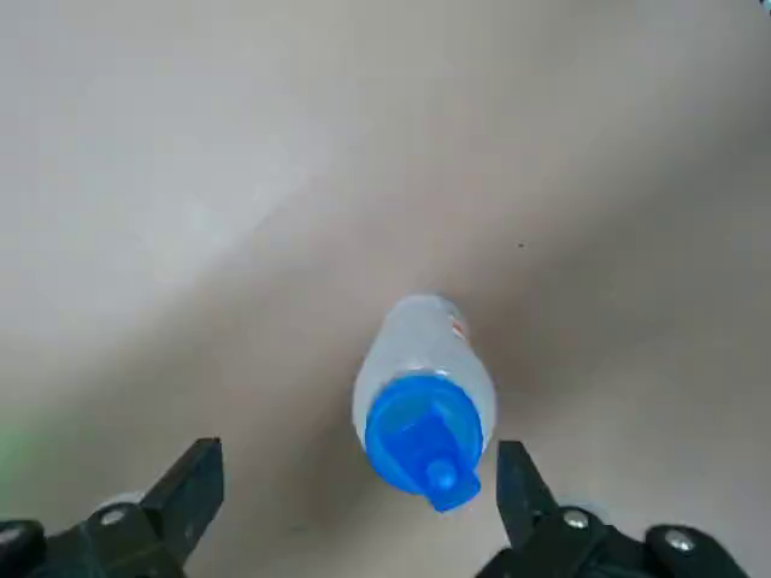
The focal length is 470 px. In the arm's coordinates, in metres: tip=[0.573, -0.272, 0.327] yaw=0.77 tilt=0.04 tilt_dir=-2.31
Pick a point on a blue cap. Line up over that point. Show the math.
Blue cap: at (424, 442)
Spot straight below the gripper: (387, 346)
Error right in the picture ~ 0.023 m
Error up in the picture ~ -0.025 m
Picture right, in the arm's axes = (cos(yaw), sin(yaw)) = (cos(0.77), sin(0.77)) = (0.718, 0.696)
Picture up, in the arm's axes = (-sin(yaw), cos(yaw)) = (-0.696, 0.718)
Move = error right * picture right + error up * picture up = 0.023 * (0.718, 0.696) + (-0.025) * (-0.696, 0.718) = (0.034, -0.002) m
Target = tip + move = (0.573, -0.272) + (0.034, -0.002) = (0.607, -0.274) m
Distance to move = sqrt(0.034**2 + (-0.002)**2) = 0.034 m
Lined up before the move (within 0.02 m)? 0.034 >= 0.02, so no
